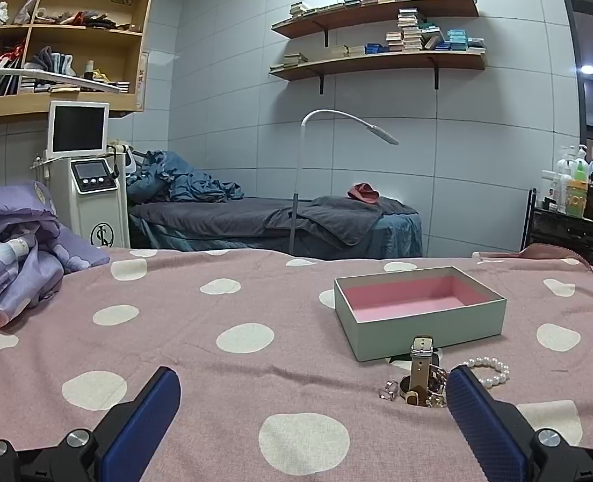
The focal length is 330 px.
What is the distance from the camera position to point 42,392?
22.5 cm

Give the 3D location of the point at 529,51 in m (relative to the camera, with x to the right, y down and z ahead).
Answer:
(1.085, -0.948, 1.089)

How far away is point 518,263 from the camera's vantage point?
57.8 centimetres

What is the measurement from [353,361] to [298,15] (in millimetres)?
1920

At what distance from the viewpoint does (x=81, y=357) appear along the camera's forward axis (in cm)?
29.9

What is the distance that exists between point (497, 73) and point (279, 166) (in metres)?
1.406

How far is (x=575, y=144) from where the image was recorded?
1.053m

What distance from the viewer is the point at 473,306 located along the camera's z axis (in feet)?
1.112

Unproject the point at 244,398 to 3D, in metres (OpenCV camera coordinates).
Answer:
(-0.047, 0.137, 0.264)

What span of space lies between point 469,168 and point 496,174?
0.440 ft

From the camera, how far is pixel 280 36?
1.927 m

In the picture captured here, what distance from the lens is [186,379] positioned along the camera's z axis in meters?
0.289

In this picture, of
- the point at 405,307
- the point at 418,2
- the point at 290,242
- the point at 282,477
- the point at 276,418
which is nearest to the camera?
the point at 282,477

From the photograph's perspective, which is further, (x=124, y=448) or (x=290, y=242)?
(x=290, y=242)

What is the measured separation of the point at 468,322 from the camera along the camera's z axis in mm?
342

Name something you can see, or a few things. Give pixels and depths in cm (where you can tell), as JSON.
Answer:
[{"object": "beige strap", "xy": [421, 366], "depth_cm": 25.3}, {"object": "open pale green box", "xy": [420, 323], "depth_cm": 33.7}, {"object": "white machine", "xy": [89, 178], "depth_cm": 128.1}, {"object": "bottle cart", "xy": [576, 227], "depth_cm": 77.7}, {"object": "white pearl bracelet", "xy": [492, 372]}, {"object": "pink polka-dot bedspread", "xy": [259, 463], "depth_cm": 19.1}]

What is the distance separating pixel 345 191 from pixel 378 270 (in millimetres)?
1245

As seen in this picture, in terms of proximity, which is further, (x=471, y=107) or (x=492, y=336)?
(x=471, y=107)
